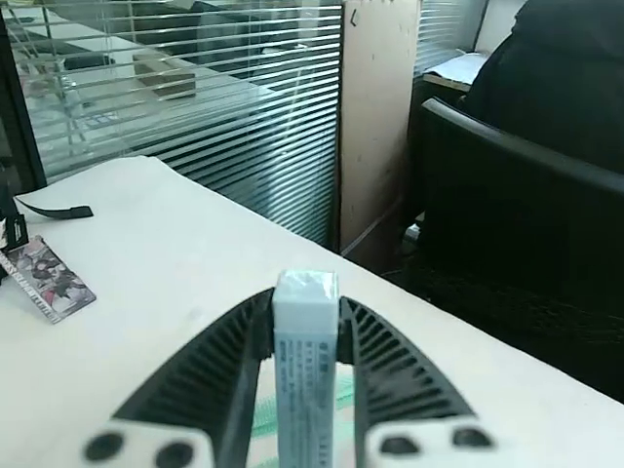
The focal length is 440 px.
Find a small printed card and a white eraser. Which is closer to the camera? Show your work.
Small printed card: at (49, 277), depth ~ 47.0 cm
White eraser: at (305, 375), depth ~ 12.3 cm
Comparison: 12.3 < 47.0
Answer: white eraser
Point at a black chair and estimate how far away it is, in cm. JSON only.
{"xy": [507, 195], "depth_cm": 61.0}
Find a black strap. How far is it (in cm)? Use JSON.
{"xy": [76, 213], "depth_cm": 59.3}
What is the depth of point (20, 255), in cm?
46.8
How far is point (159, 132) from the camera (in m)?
0.81
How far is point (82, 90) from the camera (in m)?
0.68
